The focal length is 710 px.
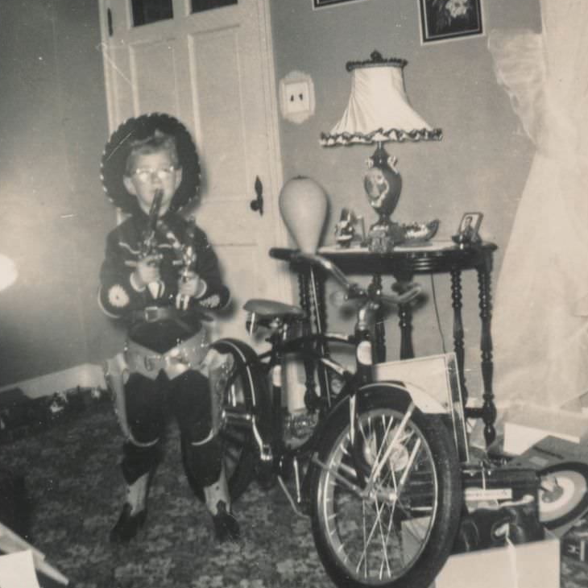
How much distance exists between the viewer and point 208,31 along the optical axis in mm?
3404

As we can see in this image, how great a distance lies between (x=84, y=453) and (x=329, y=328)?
1220 mm

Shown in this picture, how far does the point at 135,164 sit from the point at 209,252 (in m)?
0.34

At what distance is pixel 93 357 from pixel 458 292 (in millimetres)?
2179

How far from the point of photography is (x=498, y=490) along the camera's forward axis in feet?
6.26

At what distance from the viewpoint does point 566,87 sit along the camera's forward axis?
8.54 ft

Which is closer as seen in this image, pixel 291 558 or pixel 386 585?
pixel 386 585

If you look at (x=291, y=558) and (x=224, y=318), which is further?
(x=224, y=318)

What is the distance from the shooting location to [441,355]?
2401mm

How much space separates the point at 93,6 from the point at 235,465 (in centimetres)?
253

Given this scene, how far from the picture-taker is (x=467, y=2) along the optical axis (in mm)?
2793

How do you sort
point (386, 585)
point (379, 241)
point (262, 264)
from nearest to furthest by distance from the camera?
point (386, 585)
point (379, 241)
point (262, 264)

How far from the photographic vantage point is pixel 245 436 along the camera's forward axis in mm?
2356

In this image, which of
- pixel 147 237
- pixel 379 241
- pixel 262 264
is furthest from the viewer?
pixel 262 264

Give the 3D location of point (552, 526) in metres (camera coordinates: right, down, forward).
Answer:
(0.73, 0.66, 2.02)

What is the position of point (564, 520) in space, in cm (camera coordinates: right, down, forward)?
(77, 64, 202)

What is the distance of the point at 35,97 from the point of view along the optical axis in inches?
143

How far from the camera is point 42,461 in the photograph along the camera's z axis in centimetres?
297

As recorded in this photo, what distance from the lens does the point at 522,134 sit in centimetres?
276

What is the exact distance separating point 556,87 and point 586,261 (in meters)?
0.65

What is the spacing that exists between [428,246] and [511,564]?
1.23 m

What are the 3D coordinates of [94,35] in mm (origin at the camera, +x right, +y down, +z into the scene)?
(-1043, -1355, 3751)

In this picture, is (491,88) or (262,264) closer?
(491,88)
